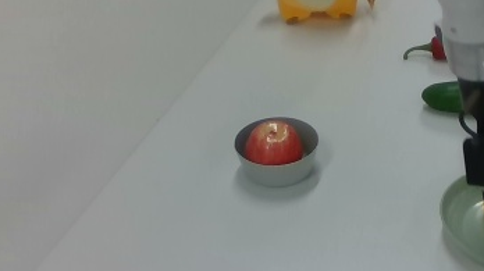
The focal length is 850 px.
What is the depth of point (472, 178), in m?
0.942
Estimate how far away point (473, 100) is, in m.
0.918
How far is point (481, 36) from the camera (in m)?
0.853
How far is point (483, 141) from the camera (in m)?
0.921
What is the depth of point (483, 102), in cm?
91.1
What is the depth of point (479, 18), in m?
0.844
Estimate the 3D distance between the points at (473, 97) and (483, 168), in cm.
7.8
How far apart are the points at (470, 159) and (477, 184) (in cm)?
3.3
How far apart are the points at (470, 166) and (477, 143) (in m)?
0.030
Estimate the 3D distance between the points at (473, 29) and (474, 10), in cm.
2.3
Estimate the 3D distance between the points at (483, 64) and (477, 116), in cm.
7.6
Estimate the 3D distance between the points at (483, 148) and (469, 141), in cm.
1.8
